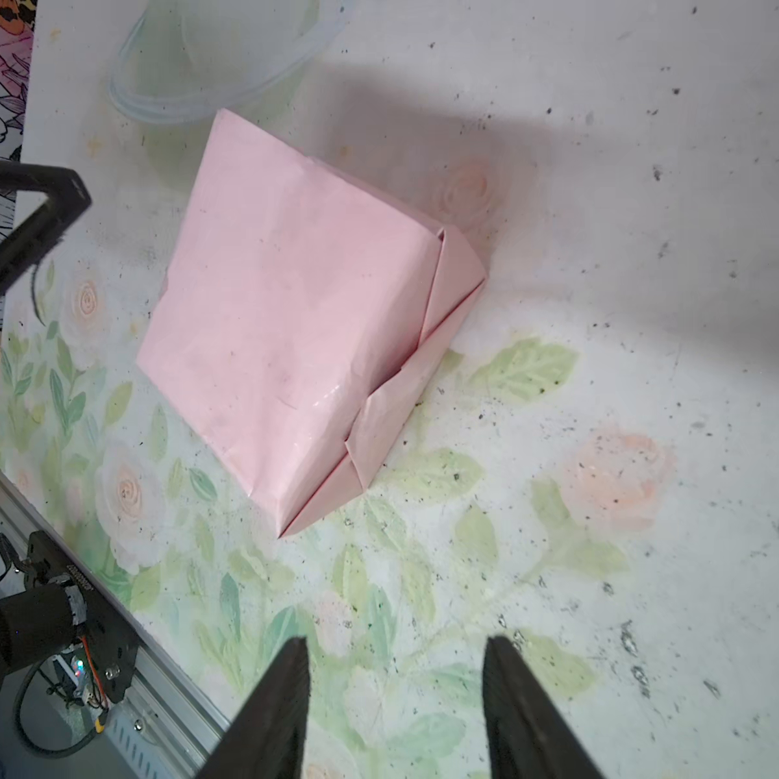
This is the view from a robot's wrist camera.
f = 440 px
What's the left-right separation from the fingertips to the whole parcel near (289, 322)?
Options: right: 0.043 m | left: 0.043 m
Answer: left: 0.043 m
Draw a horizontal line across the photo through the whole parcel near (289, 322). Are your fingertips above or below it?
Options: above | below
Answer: below
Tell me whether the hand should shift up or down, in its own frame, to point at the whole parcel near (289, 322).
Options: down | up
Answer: up
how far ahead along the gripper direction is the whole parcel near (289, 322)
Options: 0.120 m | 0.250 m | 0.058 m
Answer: 0.120 m
